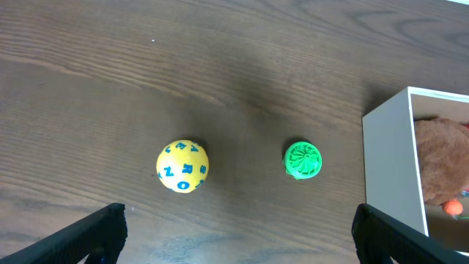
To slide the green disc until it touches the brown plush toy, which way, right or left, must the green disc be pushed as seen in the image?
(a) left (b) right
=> b
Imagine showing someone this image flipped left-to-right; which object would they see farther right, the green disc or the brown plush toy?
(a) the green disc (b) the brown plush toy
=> a
